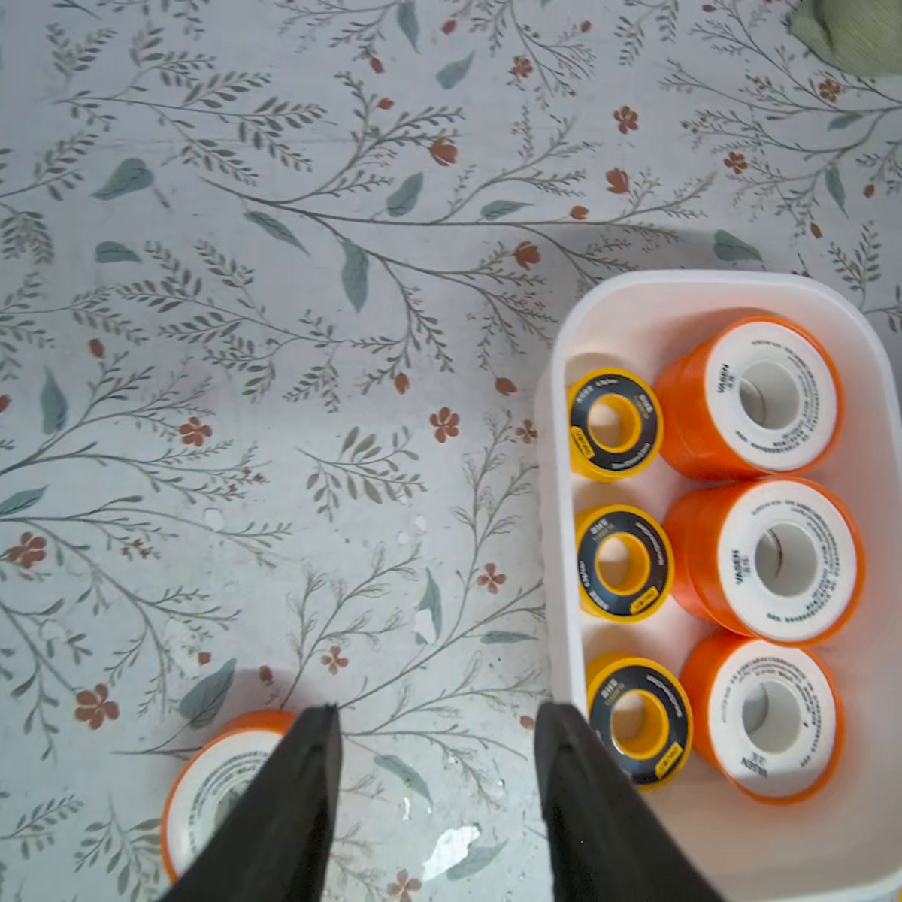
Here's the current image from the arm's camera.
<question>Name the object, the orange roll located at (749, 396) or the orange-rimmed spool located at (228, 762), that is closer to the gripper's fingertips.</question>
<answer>the orange-rimmed spool</answer>
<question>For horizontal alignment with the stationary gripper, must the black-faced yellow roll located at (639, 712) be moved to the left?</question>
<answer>yep</answer>
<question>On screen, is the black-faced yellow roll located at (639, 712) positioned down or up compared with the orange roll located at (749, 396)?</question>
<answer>down</answer>
